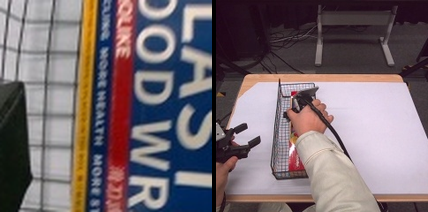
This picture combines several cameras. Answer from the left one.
**Camera distance of the plastic-wrap box at column 182, row 80, in centimetres? Round it.**
~11 cm

**What's the depth to the point at column 143, row 39, in centimetres? Round it.**
~11 cm

**which is deeper the point at column 123, row 68 or the point at column 21, row 168**
The point at column 123, row 68

**Which of the point at column 145, row 104 and the point at column 5, row 143 is at the front, depth-wise?**
The point at column 5, row 143

**Hey, which is nearer the camera, the point at column 9, row 55 or the point at column 90, row 123?**
The point at column 90, row 123

**Kindly provide the distance between the point at column 5, row 143 and the plastic-wrap box at column 182, row 80. Answer in centimetres. Round it.**
~5 cm

